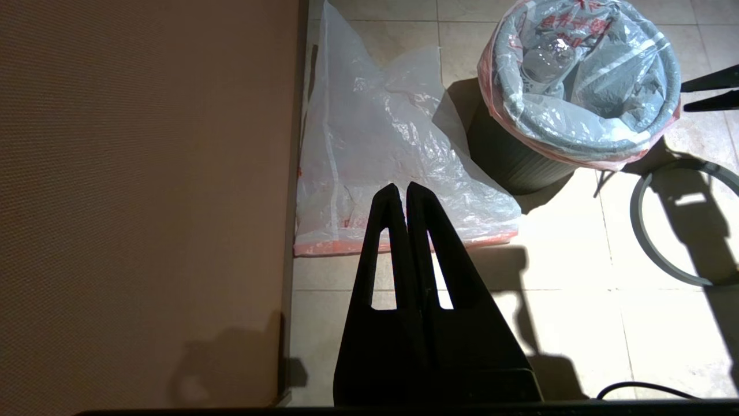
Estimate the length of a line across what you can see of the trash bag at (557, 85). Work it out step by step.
True span ≈ 26.2 cm
Edge pixels: (480, 85), (679, 85)
Apparent span = 679 - 480 = 199 px
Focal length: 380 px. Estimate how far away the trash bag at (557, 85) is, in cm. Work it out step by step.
Distance from the camera = focal length × true span / apparent span = 380 × 26.2 / 199 = 50.0 cm
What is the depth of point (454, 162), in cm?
66.1
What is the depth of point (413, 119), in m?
0.655
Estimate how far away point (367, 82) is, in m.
0.661
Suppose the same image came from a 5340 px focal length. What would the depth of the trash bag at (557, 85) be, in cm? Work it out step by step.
Distance from the camera = focal length × true span / apparent span = 5340 × 26.2 / 199 = 703.1 cm
